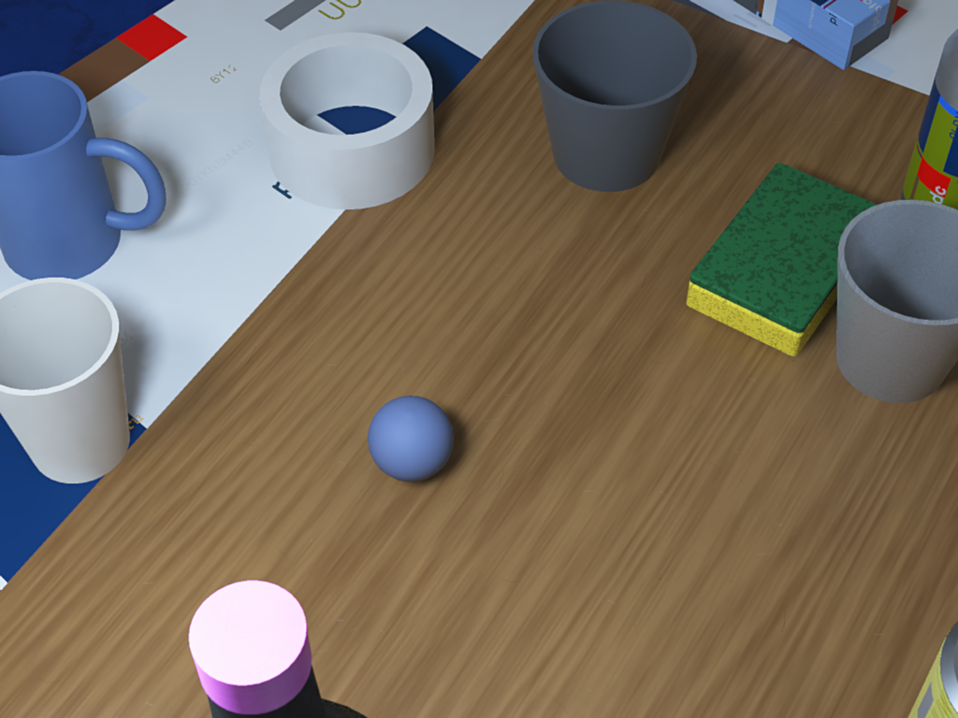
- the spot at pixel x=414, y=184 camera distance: 92.4 centimeters
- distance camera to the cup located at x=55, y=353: 79.6 centimeters
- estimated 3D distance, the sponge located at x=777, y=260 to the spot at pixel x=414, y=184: 21.7 centimeters
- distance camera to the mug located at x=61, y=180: 82.7 centimeters
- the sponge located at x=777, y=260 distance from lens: 85.2 centimeters
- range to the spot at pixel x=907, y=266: 83.2 centimeters
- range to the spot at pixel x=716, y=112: 96.2 centimeters
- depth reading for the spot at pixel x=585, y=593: 75.7 centimeters
